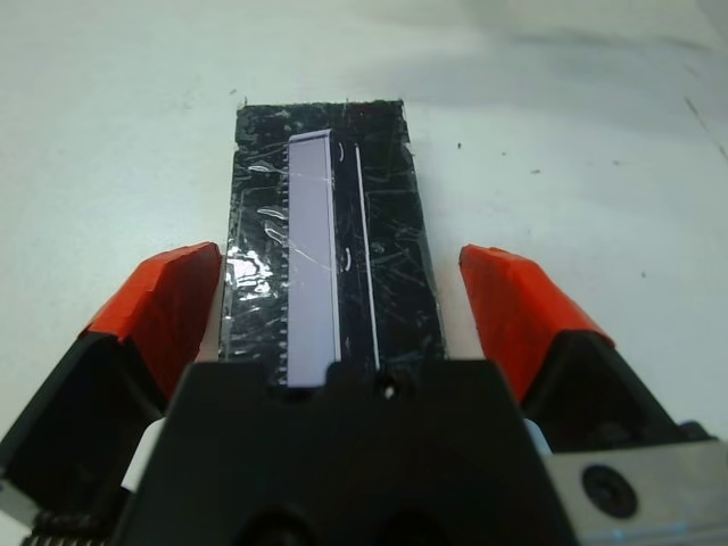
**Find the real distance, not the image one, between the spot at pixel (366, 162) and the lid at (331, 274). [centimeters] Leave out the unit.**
4.1

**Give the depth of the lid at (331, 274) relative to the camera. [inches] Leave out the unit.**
3.8

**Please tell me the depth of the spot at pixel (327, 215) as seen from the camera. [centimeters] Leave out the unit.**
10.4

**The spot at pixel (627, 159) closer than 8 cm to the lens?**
No.

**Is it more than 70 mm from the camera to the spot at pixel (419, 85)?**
Yes.

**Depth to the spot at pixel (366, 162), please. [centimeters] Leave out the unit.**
11.1

